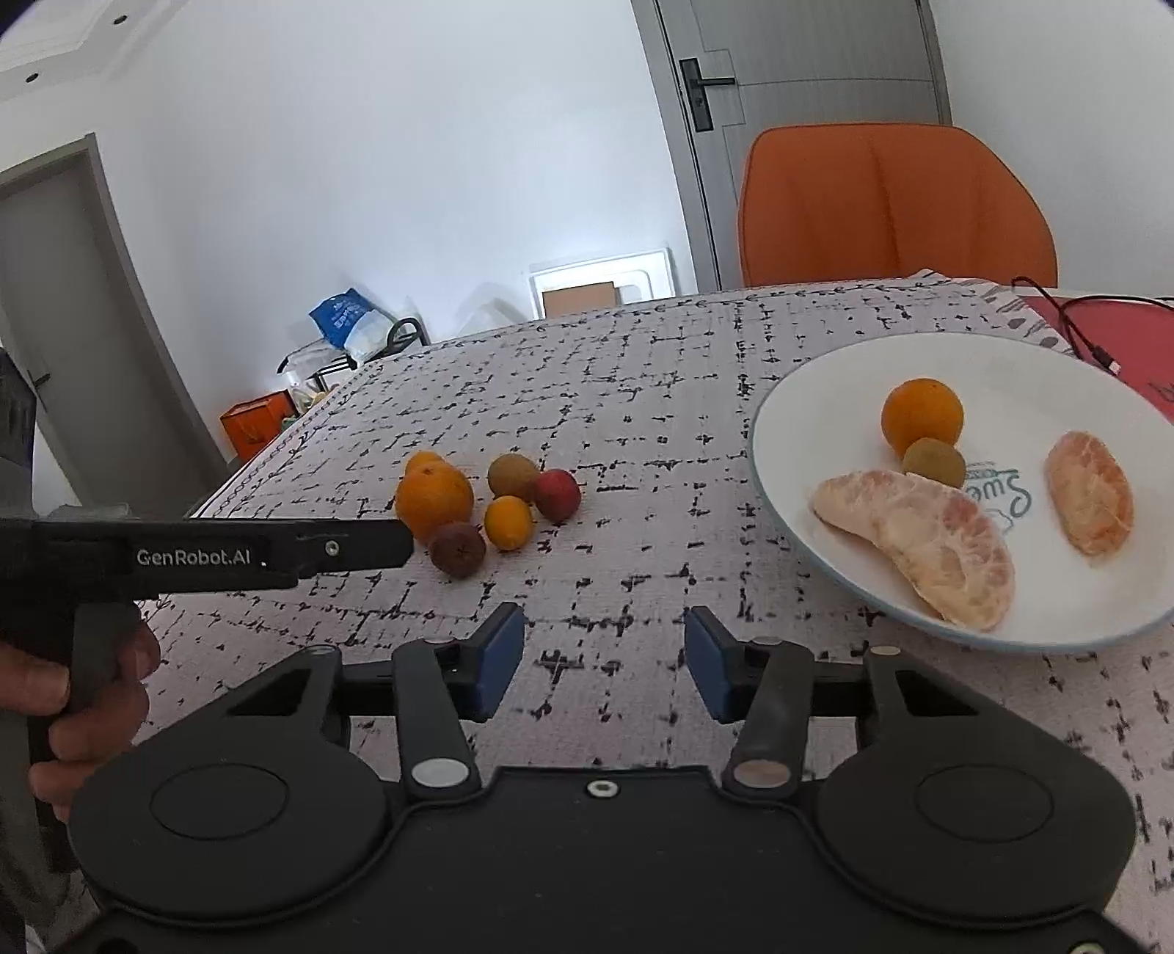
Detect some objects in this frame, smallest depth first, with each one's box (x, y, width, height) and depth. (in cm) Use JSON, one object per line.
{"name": "peeled citrus segment", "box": [812, 470, 203, 162], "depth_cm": 15.5}
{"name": "small yellow fruit", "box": [902, 437, 64, 52], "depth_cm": 19.1}
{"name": "orange fruit", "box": [881, 379, 83, 79], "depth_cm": 20.6}
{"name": "white plate", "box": [751, 332, 423, 319], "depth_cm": 23.6}
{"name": "dark brown round fruit", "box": [429, 522, 57, 57], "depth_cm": 23.8}
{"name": "orange fruit", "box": [484, 496, 50, 56], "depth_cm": 24.5}
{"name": "small red fruit", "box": [534, 470, 48, 54], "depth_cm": 25.5}
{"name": "orange fruit", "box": [395, 462, 79, 82], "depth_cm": 25.8}
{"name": "dark brown round fruit", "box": [488, 454, 51, 49], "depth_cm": 27.4}
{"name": "orange chair", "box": [740, 123, 318, 164], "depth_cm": 61.5}
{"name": "gray door", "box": [641, 0, 307, 291], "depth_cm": 120.6}
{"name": "blue plastic bag", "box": [310, 288, 83, 75], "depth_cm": 177.8}
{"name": "orange box", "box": [221, 391, 75, 72], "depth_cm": 218.9}

